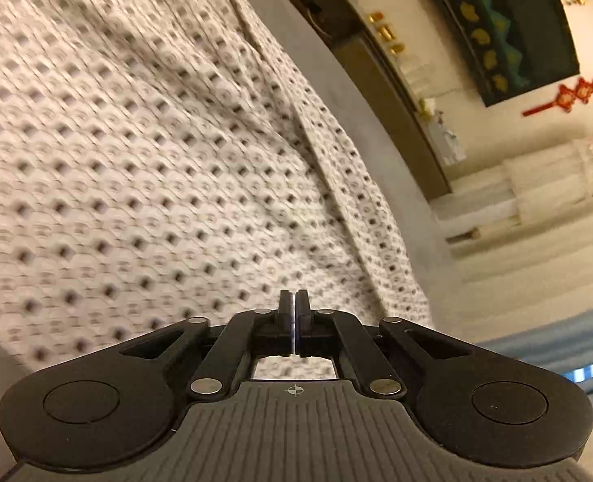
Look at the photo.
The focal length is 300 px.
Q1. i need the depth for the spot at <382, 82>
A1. 1.439 metres

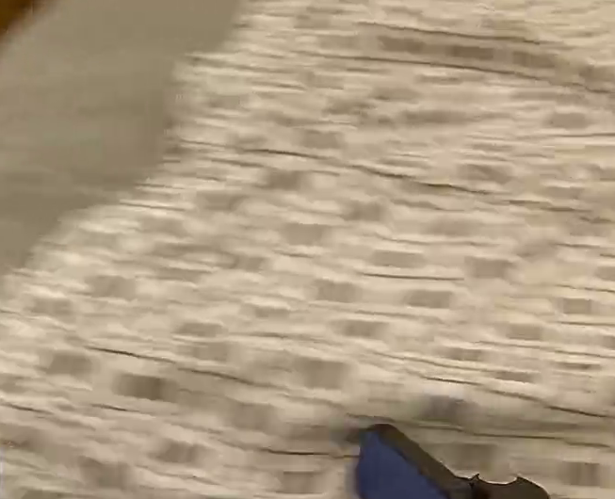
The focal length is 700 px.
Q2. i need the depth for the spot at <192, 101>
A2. 0.290 metres

